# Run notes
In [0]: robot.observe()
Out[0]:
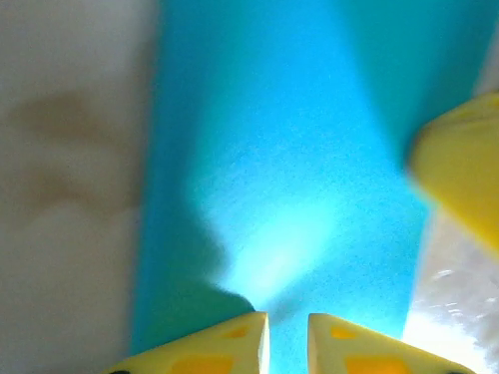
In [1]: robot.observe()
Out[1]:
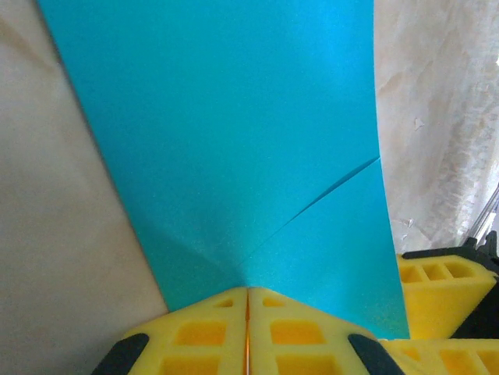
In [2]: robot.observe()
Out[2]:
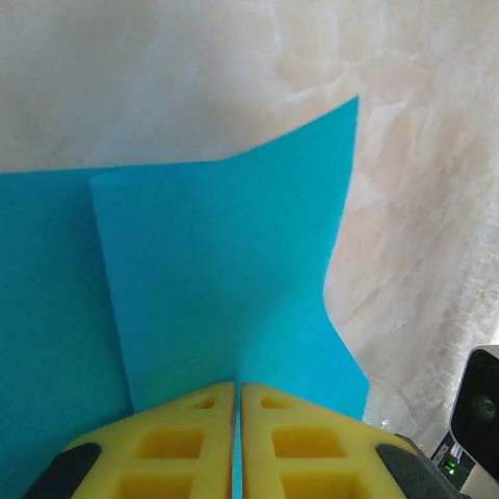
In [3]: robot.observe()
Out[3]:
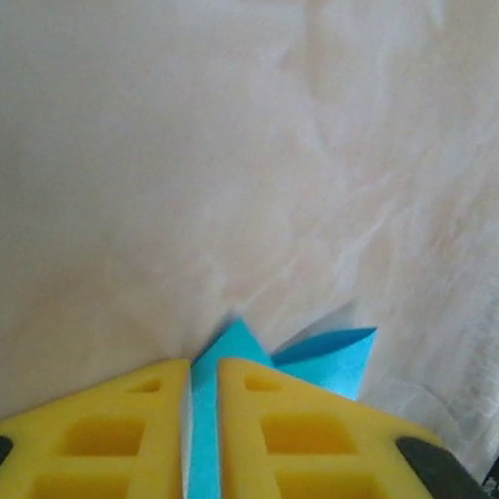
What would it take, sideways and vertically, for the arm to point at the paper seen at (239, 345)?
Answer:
right: 0.7 cm, up: 0.1 cm
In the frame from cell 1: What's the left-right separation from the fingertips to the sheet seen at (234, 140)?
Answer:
left: 0.3 cm
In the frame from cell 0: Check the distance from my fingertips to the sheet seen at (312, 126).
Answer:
4.9 cm
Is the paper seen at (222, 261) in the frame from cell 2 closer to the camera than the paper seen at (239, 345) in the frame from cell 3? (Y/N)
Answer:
Y
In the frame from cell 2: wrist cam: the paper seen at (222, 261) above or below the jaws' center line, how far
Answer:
up: 3.6 cm
